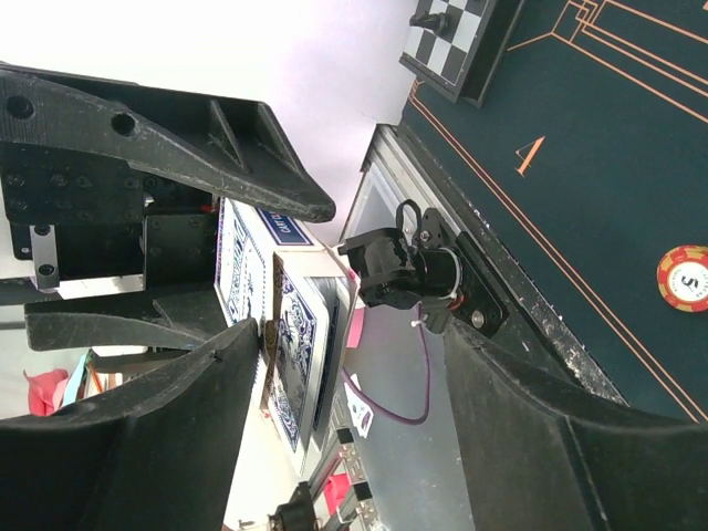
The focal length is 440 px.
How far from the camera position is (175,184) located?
189 mm

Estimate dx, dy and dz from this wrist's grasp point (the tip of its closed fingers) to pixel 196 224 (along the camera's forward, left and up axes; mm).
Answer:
(40, 68, 40)

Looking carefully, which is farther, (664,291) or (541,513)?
(664,291)

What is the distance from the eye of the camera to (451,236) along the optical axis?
0.564 metres

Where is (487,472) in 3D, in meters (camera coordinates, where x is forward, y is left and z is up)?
(0.099, -0.031, -0.047)

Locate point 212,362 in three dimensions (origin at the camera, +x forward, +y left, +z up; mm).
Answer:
(102, 33, -22)

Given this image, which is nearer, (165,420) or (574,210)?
(165,420)

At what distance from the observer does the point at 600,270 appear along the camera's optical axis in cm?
37.5

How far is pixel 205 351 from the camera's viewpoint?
0.110m

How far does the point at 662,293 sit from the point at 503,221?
0.644ft

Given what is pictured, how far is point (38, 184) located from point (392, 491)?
2.305 feet

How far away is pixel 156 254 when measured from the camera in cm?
18.9

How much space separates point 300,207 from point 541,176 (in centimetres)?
35.5

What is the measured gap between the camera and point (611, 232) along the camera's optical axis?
36.5 centimetres

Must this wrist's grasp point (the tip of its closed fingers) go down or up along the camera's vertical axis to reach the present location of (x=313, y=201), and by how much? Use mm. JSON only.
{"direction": "up", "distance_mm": 44}

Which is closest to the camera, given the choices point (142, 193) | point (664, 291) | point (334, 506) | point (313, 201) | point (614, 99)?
point (313, 201)

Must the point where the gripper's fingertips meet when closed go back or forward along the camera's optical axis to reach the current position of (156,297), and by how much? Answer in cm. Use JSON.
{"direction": "forward", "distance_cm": 4.7}

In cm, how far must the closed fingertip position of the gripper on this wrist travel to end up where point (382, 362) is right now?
60.6

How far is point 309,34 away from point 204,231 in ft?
1.640

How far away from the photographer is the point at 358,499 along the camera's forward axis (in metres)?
0.786

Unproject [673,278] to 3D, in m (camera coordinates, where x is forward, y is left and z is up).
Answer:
(0.297, -0.221, -0.006)

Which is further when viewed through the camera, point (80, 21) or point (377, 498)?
point (377, 498)

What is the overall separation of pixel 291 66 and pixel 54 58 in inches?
11.40

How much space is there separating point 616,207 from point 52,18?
624 mm

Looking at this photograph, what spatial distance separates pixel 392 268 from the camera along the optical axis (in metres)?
0.474

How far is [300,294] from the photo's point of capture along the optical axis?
0.127 meters

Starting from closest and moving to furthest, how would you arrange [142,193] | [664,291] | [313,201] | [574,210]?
[313,201], [142,193], [664,291], [574,210]
